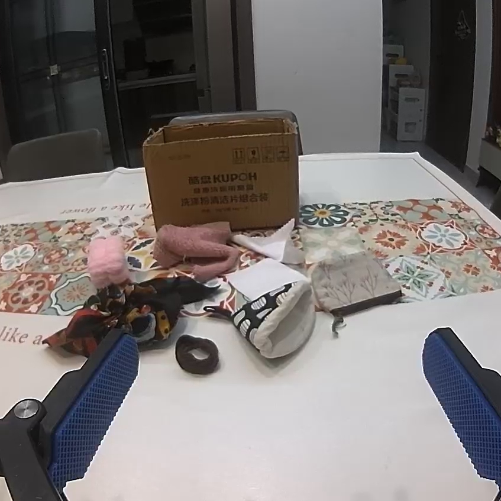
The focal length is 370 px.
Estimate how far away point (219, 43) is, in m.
1.63
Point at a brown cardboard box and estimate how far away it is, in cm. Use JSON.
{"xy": [223, 170], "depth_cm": 52.8}
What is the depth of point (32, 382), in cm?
29.9
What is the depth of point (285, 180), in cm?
54.1
